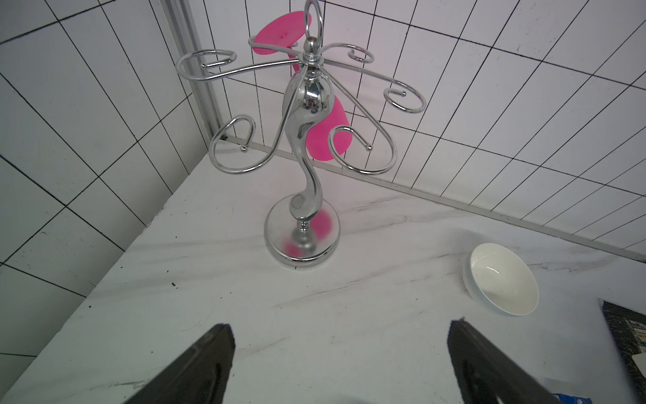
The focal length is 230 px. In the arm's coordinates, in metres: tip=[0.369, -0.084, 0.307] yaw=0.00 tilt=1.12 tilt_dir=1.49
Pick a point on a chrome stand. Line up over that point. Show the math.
Chrome stand: pixel (300, 148)
Spot straight below the gripper: (297, 368)
Gap right in the image ≈ -0.025 m
Gap up in the image ≈ 0.206 m
Image right, in the arm's axes = (cos(yaw), sin(yaw)) = (cos(0.00), sin(0.00)) = (1.000, 0.000)
Image up, in the arm's axes = (-sin(yaw), cos(yaw)) = (0.000, 1.000)
Move = gap right × image right + gap up × image up = -0.025 × (1.000, 0.000) + 0.206 × (0.000, 1.000) = (-0.025, 0.206) m
Target = tip + move = (0.369, -0.084) + (-0.025, 0.206) = (0.344, 0.122) m
Length of the move = √((-0.025)² + 0.206²) = 0.208 m
Already lined up (within 0.02 m)? 0.208 ≥ 0.02, so no
